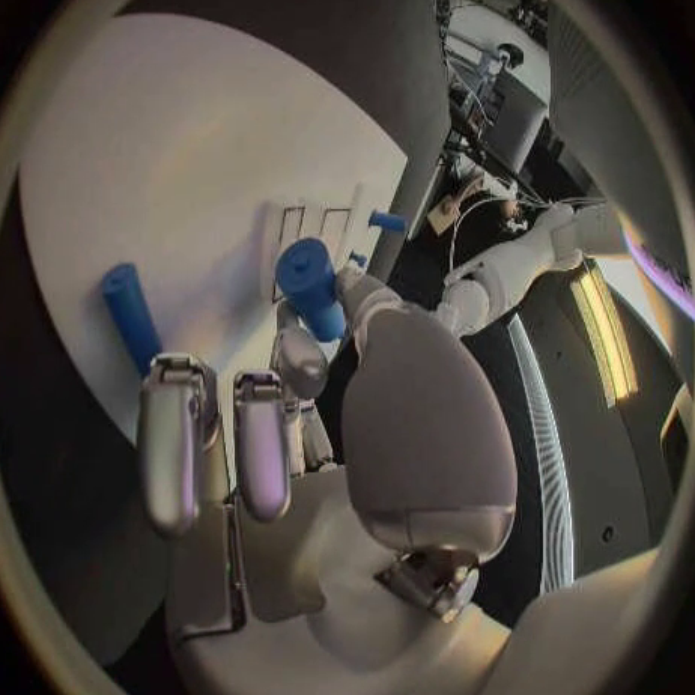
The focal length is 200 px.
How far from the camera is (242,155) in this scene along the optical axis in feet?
0.24

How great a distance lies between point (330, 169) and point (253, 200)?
7.3 cm

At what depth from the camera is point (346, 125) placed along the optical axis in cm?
12.1

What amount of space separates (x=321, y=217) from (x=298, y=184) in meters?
0.03

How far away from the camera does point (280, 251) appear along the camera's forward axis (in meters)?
0.12

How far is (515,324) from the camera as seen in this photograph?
2290 mm

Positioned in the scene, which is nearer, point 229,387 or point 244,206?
point 244,206

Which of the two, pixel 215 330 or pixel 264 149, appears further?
pixel 215 330

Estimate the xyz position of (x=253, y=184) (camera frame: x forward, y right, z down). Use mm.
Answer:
(86, -49, -69)

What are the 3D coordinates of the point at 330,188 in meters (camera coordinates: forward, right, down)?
(0.146, -0.013, -0.104)

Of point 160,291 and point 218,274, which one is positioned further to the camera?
point 218,274

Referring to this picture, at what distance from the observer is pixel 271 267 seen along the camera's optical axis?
0.433 feet

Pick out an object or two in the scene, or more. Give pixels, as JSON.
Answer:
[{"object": "blue cylinder", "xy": [133, 318]}, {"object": "board", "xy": [178, 158]}]

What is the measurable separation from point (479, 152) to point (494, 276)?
1.634ft

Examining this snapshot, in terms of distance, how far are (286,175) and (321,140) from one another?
3.5cm

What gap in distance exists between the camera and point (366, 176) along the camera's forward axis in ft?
0.61

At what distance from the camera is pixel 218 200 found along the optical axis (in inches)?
2.91

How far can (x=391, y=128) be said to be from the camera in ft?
0.60
